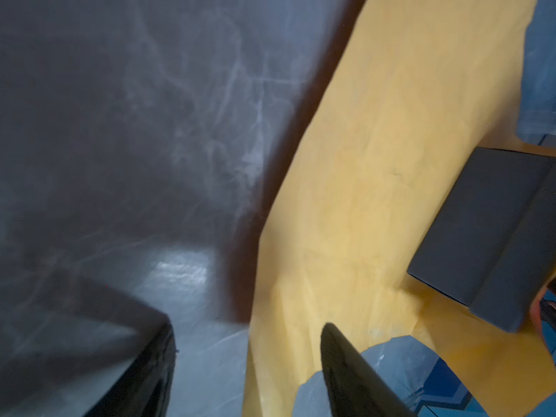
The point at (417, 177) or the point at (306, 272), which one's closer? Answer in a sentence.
Between the point at (306, 272) and the point at (417, 177), the one that comes first in depth is the point at (306, 272).
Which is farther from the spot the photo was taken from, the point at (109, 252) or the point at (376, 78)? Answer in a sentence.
Comparing the point at (109, 252) with the point at (376, 78), the object at greater depth is the point at (376, 78).
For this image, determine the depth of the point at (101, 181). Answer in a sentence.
Relative to the camera, the point at (101, 181) sits at a depth of 2 inches.
